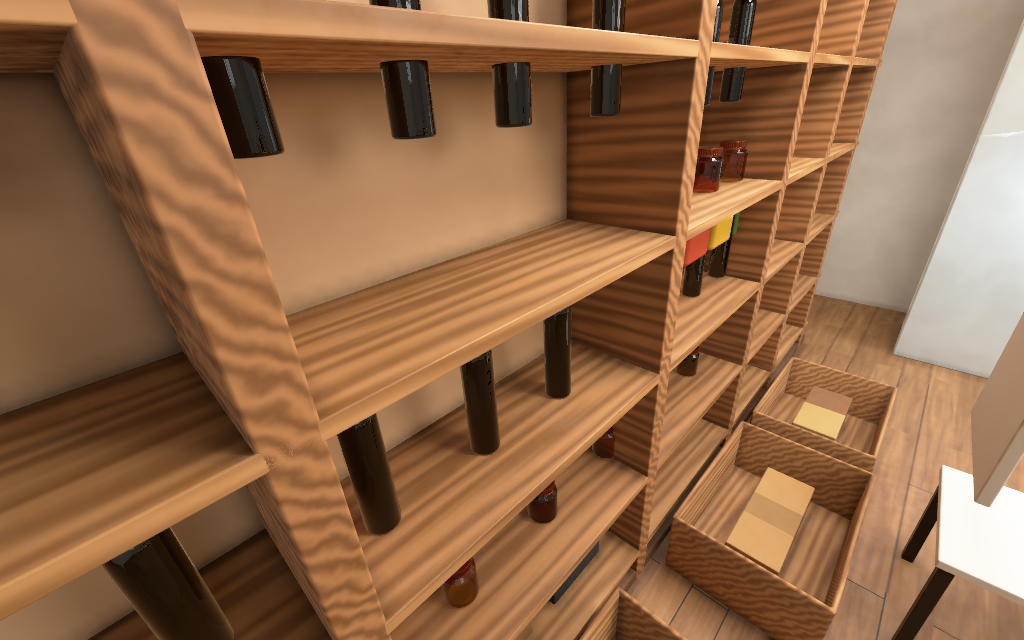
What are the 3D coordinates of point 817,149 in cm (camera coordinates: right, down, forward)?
(140.6, -78.5, 198.0)

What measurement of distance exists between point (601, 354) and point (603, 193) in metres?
0.484

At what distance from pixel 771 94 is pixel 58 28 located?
1.809 meters

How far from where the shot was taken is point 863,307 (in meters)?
3.525

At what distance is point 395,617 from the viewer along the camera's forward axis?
0.680 metres

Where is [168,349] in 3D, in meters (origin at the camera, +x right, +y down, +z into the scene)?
(-0.513, 0.044, 0.642)

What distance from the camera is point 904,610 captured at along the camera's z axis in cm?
150.4

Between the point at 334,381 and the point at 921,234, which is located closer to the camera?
the point at 334,381

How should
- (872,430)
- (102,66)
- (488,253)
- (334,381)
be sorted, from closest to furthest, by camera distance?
(102,66) → (334,381) → (488,253) → (872,430)

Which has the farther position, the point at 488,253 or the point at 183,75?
the point at 488,253

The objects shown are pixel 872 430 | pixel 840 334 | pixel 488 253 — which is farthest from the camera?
pixel 840 334

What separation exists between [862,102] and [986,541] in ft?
7.103

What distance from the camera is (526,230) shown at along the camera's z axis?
44.80 inches

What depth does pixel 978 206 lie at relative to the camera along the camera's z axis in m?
2.377

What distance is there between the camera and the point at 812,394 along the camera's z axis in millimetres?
2296

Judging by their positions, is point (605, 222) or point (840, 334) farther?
point (840, 334)

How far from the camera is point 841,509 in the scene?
5.964 feet

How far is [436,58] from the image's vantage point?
59.2cm

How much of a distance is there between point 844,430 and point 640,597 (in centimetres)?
151.9

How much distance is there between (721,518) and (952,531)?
738 mm

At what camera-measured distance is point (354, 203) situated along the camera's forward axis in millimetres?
784

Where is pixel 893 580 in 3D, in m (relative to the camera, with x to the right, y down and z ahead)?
(1.415, 0.966, 1.595)

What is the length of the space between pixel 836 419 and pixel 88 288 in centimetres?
270.5
